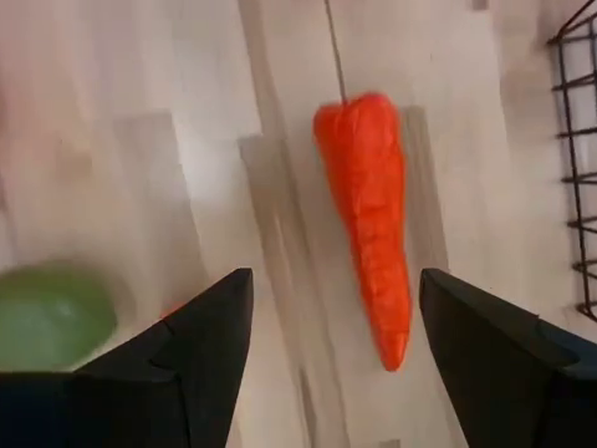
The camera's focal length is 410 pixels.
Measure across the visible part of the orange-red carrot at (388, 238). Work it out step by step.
Physical size ≈ 10.8 cm
Edge pixels: (350, 101), (410, 312)
Size in pixels = √((410 - 350)² + (312 - 101)²) = 219 px
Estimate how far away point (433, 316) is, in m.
0.106
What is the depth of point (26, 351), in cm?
16.6
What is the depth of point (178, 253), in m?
0.210
